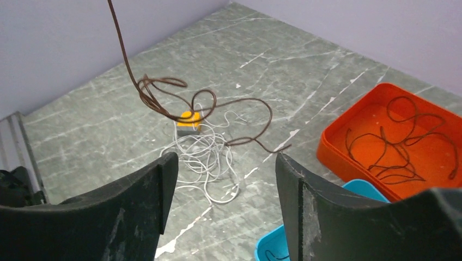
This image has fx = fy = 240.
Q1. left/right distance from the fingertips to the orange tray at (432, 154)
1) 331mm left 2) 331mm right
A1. 2

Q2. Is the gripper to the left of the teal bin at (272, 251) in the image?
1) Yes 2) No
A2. 1

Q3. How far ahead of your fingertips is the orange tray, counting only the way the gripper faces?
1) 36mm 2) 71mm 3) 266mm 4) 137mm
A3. 4

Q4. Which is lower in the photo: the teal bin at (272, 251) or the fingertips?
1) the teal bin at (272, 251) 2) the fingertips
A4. 1

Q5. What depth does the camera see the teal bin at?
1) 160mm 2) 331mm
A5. 2

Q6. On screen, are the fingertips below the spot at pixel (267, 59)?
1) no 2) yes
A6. 2

